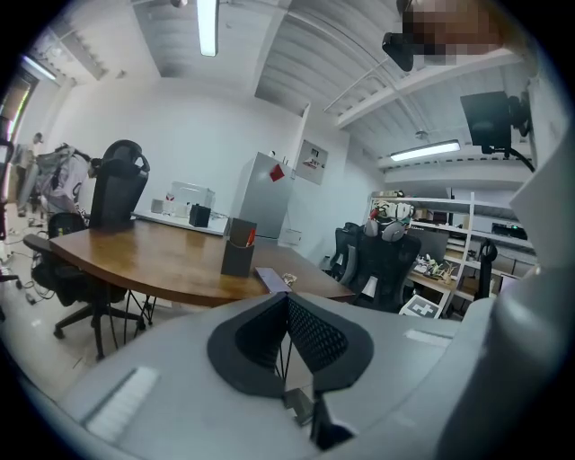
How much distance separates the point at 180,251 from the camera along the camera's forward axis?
1.309 feet

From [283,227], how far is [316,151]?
132.2 centimetres

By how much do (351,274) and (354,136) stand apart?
2.741 meters

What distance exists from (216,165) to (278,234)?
1.245 m

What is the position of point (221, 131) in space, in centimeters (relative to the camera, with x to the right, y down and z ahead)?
(-92.0, -133.3, 153.4)

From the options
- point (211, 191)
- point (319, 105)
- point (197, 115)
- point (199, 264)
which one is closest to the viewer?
point (199, 264)

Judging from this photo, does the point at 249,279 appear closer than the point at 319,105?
Yes

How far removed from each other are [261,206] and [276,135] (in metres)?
1.285

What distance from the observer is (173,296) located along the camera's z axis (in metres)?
0.216

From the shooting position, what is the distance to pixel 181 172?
1423 millimetres

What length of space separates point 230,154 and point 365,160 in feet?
9.092

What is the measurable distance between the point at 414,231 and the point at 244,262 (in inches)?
92.87

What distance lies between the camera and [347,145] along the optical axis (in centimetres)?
216.8

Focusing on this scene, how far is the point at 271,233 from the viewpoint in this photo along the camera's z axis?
1.541m

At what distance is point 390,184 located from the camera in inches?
117.58

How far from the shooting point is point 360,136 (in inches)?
89.34

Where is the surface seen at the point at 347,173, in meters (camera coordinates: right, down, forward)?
(1.177, -1.075, 2.468)

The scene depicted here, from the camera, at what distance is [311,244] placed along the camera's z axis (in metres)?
2.208

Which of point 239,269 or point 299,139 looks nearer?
point 239,269

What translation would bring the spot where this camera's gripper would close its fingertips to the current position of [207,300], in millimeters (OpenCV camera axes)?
(-180, 103, 136)

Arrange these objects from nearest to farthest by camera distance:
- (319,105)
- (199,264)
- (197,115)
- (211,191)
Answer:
(199,264)
(211,191)
(197,115)
(319,105)

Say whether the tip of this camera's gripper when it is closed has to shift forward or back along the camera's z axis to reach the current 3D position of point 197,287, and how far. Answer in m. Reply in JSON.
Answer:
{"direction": "forward", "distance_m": 0.147}

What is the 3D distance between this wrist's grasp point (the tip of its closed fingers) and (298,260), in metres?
0.605

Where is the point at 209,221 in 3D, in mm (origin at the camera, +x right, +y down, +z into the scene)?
(-608, -49, 968)

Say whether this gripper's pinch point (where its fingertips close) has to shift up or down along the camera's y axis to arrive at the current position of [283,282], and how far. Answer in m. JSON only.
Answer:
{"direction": "down", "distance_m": 0.111}

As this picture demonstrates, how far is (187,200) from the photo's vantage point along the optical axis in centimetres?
90.1
